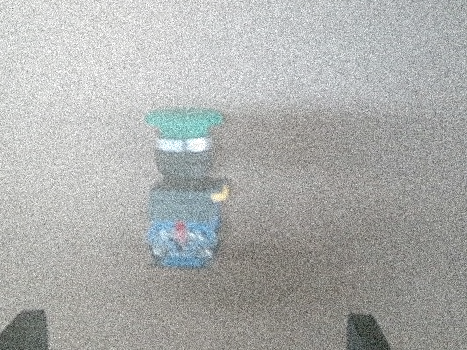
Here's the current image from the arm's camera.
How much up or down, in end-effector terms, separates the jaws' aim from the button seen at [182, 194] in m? Up 0.023 m
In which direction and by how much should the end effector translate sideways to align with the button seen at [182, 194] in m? Left 0.014 m
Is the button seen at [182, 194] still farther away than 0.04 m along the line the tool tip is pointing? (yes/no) Yes
